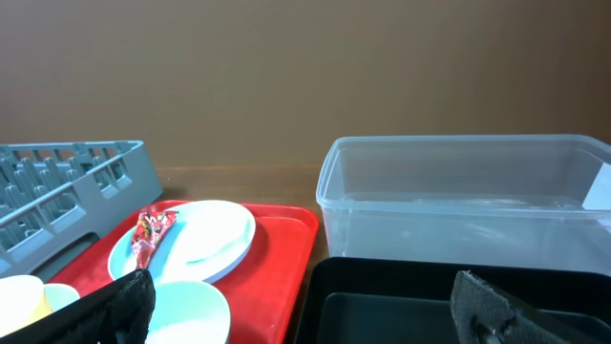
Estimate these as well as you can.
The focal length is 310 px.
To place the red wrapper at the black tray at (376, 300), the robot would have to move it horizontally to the right in the image.
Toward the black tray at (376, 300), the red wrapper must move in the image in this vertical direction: down.
